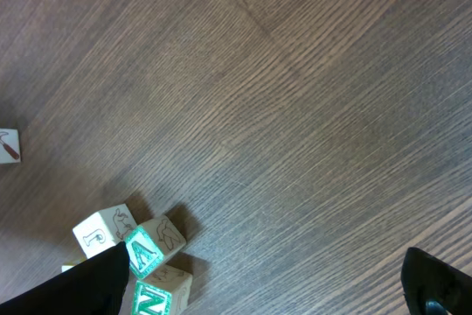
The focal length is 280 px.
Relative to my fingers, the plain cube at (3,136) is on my left.
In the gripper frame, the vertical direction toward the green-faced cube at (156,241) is down.
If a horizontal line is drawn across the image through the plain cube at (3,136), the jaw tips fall below it.
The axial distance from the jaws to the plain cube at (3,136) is 15.7 cm.
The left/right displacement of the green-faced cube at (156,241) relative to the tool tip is 7.6 cm left.
